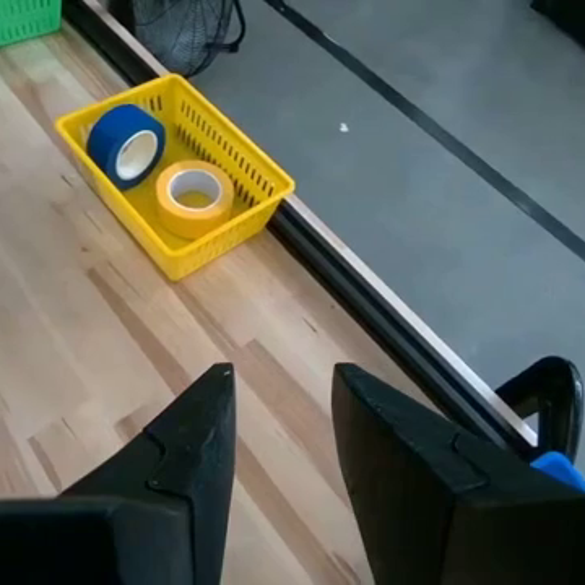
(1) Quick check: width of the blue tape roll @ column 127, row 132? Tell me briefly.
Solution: I'd say 0.057 metres.
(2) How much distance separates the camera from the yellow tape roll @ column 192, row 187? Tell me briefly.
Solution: Its depth is about 0.427 metres.
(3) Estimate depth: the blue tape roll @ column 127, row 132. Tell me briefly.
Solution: 0.385 metres or so.
